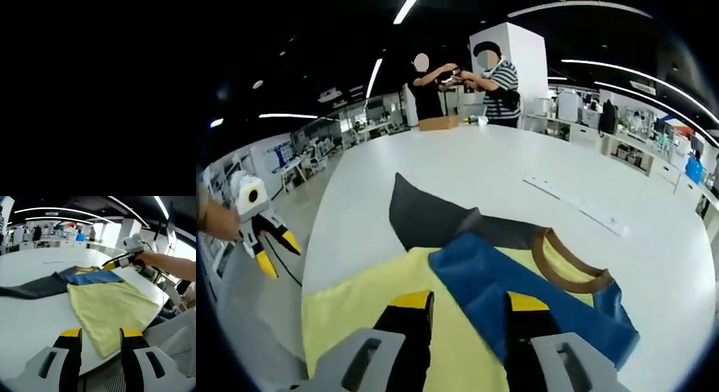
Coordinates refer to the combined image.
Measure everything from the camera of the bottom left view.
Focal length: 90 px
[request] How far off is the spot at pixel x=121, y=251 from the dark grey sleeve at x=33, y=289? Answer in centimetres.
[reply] It's about 360.3 cm.
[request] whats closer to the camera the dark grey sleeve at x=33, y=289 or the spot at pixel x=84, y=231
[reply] Closer: the dark grey sleeve at x=33, y=289
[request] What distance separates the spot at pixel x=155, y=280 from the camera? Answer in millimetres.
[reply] Around 1623 mm.
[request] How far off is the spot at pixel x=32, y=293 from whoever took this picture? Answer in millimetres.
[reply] Close to 228 mm.
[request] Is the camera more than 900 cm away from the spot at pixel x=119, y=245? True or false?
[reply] false
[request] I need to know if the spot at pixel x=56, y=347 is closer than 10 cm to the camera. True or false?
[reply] true
